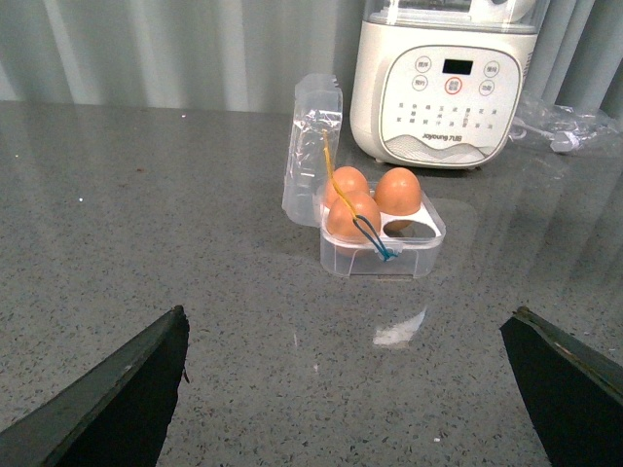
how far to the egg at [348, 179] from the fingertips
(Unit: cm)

24.1 cm.

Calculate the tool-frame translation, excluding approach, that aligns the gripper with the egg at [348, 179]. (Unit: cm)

2.4 cm right, 5.2 cm down.

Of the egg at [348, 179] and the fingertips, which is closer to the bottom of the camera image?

The fingertips.

